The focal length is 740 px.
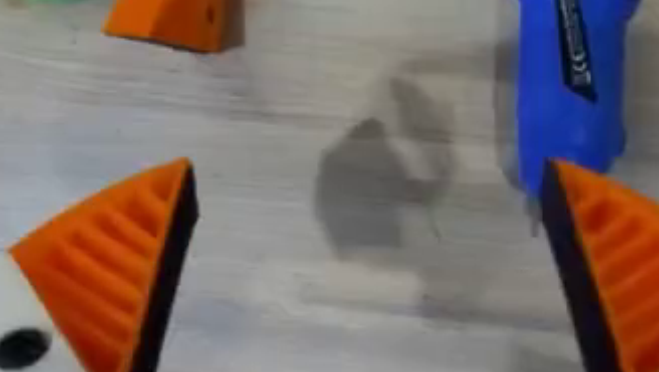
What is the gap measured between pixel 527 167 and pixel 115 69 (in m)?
0.215

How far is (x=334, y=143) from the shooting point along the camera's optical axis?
371 millimetres

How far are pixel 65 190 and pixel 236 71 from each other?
113 mm

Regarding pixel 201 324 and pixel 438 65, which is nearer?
pixel 438 65

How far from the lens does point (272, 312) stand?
0.387m

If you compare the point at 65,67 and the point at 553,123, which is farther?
the point at 65,67

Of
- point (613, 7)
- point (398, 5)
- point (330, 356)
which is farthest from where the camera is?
point (330, 356)

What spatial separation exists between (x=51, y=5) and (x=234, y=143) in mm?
121

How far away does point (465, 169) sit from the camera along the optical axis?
1.187 feet

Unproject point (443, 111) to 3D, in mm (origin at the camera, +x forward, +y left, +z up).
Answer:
(360, -56, 37)

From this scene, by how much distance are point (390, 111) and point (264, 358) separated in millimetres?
145

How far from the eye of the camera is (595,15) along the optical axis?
305 millimetres

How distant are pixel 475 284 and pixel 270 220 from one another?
109 mm

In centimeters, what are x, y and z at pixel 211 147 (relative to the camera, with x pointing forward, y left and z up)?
(38.2, 6.0, 2.0)

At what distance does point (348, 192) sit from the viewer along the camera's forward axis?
37.3cm

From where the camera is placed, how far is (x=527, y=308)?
1.197 feet

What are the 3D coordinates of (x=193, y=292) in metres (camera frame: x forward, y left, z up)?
(0.393, 0.071, -0.056)

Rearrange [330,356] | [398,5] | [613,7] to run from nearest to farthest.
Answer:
[613,7], [398,5], [330,356]

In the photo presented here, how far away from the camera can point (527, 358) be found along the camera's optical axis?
36.8cm

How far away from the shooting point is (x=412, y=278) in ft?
1.222

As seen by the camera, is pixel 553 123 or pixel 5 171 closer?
pixel 553 123

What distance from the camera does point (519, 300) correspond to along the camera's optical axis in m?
0.365

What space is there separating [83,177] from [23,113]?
0.047 metres
